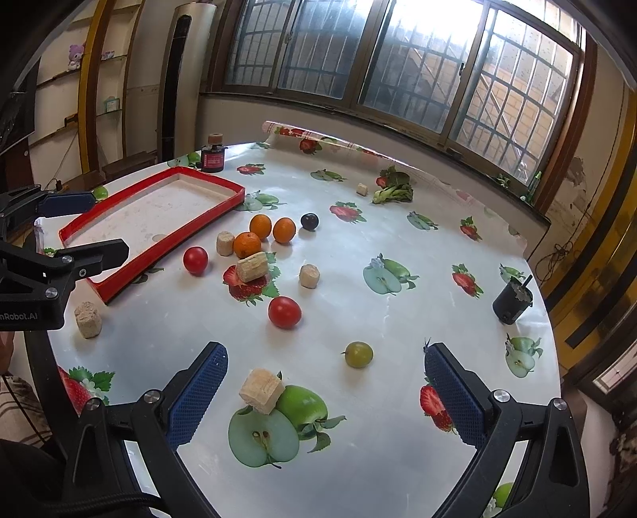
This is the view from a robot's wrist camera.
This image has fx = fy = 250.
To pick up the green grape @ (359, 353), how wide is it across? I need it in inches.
1.1 inches
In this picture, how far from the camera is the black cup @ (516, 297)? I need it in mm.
312 millimeters
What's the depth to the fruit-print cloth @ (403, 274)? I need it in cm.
36.6 centimeters
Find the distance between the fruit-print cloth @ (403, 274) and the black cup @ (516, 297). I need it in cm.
20.5 centimeters
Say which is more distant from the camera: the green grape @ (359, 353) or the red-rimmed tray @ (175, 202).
the red-rimmed tray
